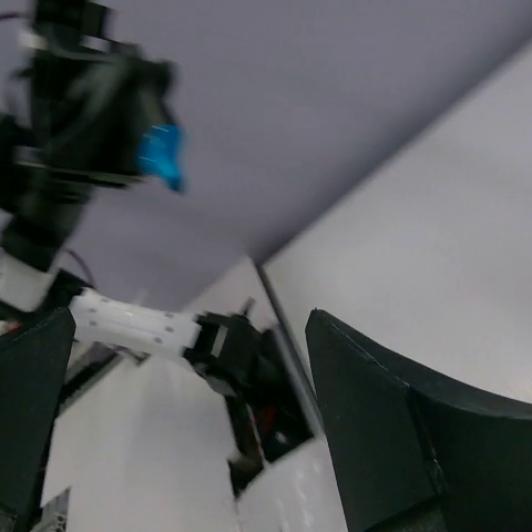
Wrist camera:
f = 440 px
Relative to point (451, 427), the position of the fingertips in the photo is higher.
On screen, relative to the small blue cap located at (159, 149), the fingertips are lower.
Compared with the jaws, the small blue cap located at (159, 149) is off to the left.
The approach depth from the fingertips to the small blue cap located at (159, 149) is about 70 mm.
